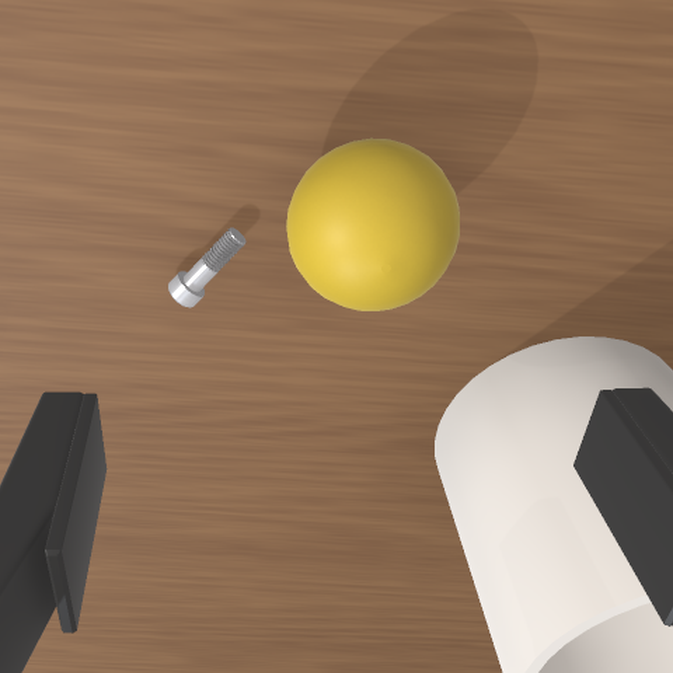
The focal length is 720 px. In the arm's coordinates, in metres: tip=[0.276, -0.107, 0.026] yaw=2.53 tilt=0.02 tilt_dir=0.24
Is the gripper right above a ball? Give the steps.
Ball: pixel (373, 225)
Where the gripper would land: (314, 263)
Gap right in the picture ≈ 0.011 m
Gap up in the picture ≈ 0.012 m
Picture right, in the arm's axes = (cos(yaw), sin(yaw)) = (cos(2.53), sin(2.53)) = (-0.819, 0.574)
Picture up, in the arm's axes = (-sin(yaw), cos(yaw)) = (-0.574, -0.819)
Move = gap right × picture right + gap up × picture up = 0.011 × (-0.819, 0.574) + 0.012 × (-0.574, -0.819) = (-0.016, -0.004) m
Goal = tip + move = (0.276, -0.107) + (-0.016, -0.004) = (0.260, -0.111) m
Distance to move = √((-0.016)² + (-0.004)²) = 0.016 m
Lined up (within 0.02 m)? 0.016 < 0.02, so yes
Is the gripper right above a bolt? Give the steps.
Bolt: pixel (205, 269)
Where the gripper would land: (314, 263)
Gap right in the picture ≈ -0.025 m
Gap up in the picture ≈ -0.016 m
Picture right, in the arm's axes = (cos(yaw), sin(yaw)) = (cos(2.53), sin(2.53)) = (-0.819, 0.574)
Picture up, in the arm's axes = (-sin(yaw), cos(yaw)) = (-0.574, -0.819)
Move = gap right × picture right + gap up × picture up = -0.025 × (-0.819, 0.574) + (-0.016) × (-0.574, -0.819) = (0.030, -0.001) m
Goal = tip + move = (0.276, -0.107) + (0.030, -0.001) = (0.306, -0.108) m
Distance to move = √(0.030² + (-0.001)²) = 0.030 m
Lined up (within 0.02 m)? 0.030 ≥ 0.02, so no
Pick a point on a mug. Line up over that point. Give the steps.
Mug: pixel (551, 518)
Where the gripper would land: (314, 263)
Gap right in the picture ≈ 0.058 m
Gap up in the picture ≈ -0.055 m
Picture right, in the arm's axes = (cos(yaw), sin(yaw)) = (cos(2.53), sin(2.53)) = (-0.819, 0.574)
Picture up, in the arm's axes = (-sin(yaw), cos(yaw)) = (-0.574, -0.819)
Move = gap right × picture right + gap up × picture up = 0.058 × (-0.819, 0.574) + (-0.055) × (-0.574, -0.819) = (-0.016, 0.078) m
Goal = tip + move = (0.276, -0.107) + (-0.016, 0.078) = (0.260, -0.029) m
Distance to move = √((-0.016)² + 0.078²) = 0.080 m
Lined up before the move (within 0.02 m)? 0.080 ≥ 0.02, so no
